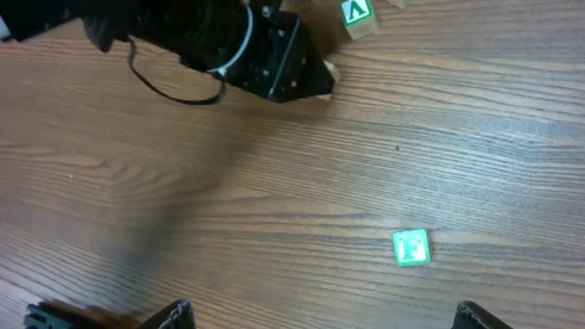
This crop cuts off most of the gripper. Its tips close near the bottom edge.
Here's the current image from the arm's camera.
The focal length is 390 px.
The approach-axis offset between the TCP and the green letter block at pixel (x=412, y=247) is 21.4 cm.
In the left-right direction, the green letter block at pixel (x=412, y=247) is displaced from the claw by 7.8 cm to the right.
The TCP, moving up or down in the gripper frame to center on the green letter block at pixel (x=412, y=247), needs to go 12.4 cm down.
